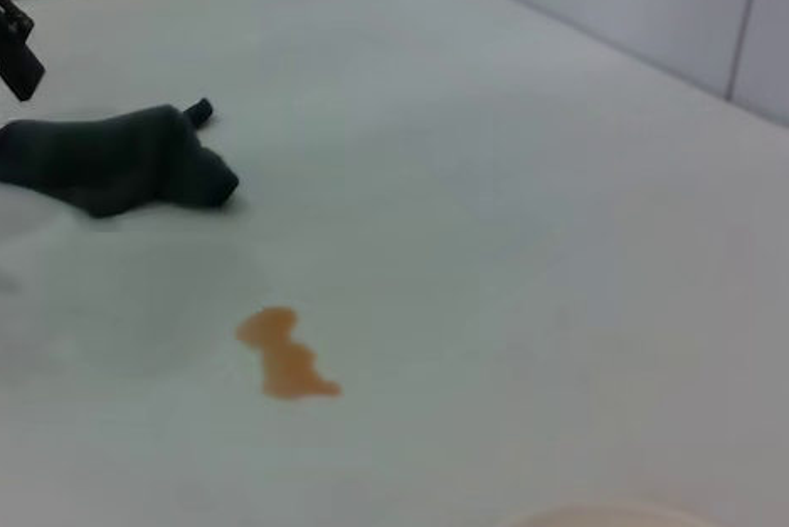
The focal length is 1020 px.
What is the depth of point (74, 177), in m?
0.514
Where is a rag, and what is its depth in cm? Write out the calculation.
Pixel: (111, 160)
Opposite edges: (100, 119), (110, 216)
Size in the image = sqrt((110 - 100)**2 + (216 - 119)**2) = 98 px
Physical size ~ 4.9 cm
Depth = focal length * physical size / size in the image = 1020 * 4.9 / 98 = 51.0 cm
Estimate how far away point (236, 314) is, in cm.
43.6
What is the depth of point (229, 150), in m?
0.566
